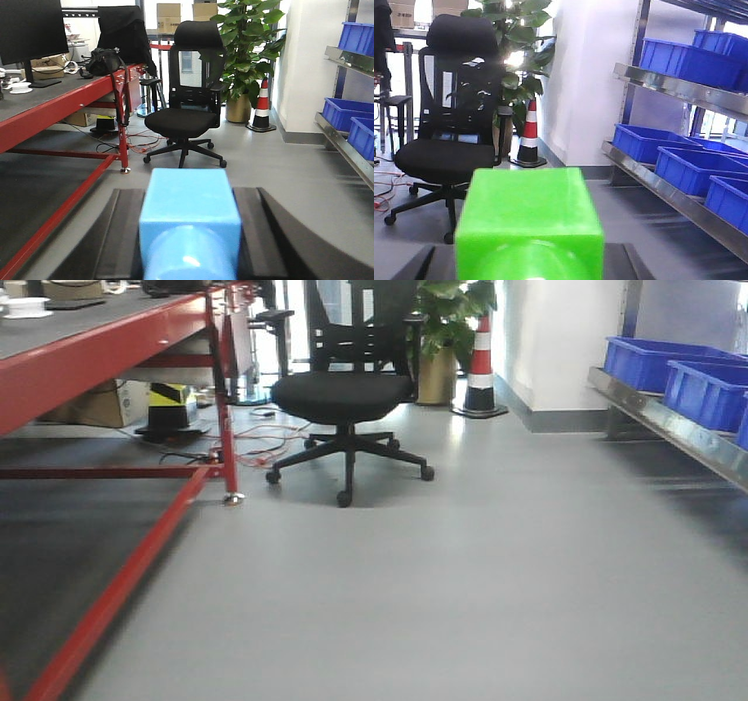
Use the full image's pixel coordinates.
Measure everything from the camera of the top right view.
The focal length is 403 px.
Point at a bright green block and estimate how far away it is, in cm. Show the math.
Pixel: (529, 215)
Edges: (457, 270), (602, 268)
Span in pixels = √((602 − 457)² + (270 − 268)²) = 145 px
Physical span ≈ 3.2 cm
Depth = focal length × physical span / span in pixels = 403 × 3.2 / 145 = 8.9 cm
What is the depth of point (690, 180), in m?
2.023
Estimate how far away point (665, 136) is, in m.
2.640
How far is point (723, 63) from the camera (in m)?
2.150
